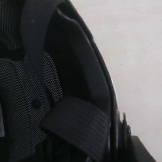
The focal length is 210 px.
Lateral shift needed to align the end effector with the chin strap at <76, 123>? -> 1.7 cm left
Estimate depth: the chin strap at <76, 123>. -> 10.5 cm
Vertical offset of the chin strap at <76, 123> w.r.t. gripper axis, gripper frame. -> 2.2 cm up
